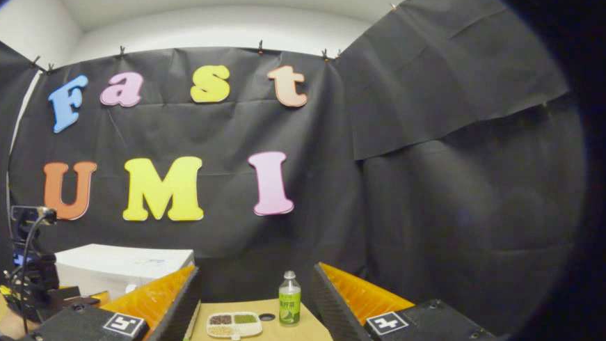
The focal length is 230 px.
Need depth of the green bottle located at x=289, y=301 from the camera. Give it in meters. roughly 0.511 meters
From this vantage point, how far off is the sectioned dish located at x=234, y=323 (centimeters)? roughly 50.4 centimeters
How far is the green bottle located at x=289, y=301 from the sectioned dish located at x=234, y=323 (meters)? roughly 0.204 meters
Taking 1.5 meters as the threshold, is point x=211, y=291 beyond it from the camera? nope
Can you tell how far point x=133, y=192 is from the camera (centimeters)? roughly 73.0 centimeters
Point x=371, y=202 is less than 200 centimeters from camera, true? yep
